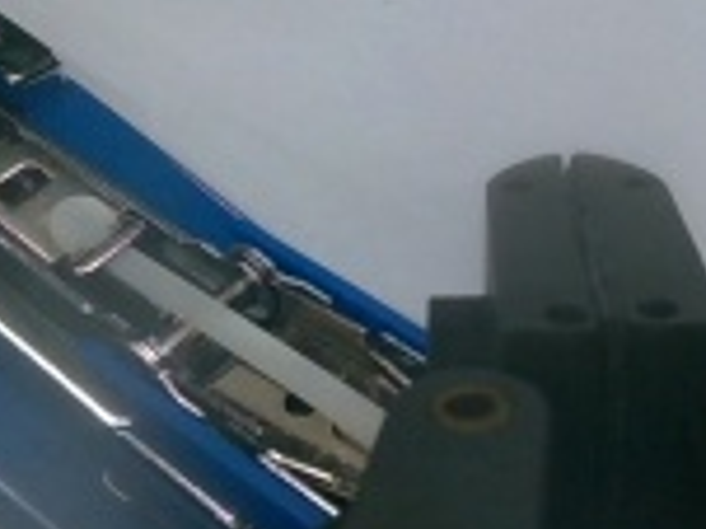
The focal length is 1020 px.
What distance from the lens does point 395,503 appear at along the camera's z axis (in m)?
0.06

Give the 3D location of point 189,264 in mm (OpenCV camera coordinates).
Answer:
(-18, 0, 121)

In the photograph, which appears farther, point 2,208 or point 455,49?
point 455,49

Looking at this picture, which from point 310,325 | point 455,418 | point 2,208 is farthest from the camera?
point 2,208

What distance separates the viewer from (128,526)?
117 mm

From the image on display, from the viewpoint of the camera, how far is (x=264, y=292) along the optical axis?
98 millimetres

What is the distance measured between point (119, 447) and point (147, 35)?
0.10 meters

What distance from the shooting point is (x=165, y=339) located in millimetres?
115

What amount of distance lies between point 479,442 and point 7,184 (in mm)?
86

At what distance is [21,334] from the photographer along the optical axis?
4.96 inches

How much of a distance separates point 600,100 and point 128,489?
0.375 ft

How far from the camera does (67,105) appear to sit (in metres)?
0.16

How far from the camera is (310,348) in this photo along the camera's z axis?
0.10 m

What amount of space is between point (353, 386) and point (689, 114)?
0.398 ft

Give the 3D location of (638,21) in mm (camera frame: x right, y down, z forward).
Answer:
(60, -51, 206)

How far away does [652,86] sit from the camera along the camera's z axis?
0.632 ft

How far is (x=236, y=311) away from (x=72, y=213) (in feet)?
0.10

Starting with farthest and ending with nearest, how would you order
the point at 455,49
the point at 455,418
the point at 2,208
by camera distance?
the point at 455,49
the point at 2,208
the point at 455,418

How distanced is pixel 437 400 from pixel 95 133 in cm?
10.0

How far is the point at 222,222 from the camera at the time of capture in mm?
132

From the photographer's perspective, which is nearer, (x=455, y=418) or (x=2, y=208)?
(x=455, y=418)

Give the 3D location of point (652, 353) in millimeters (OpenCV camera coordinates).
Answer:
(23, 7, 78)
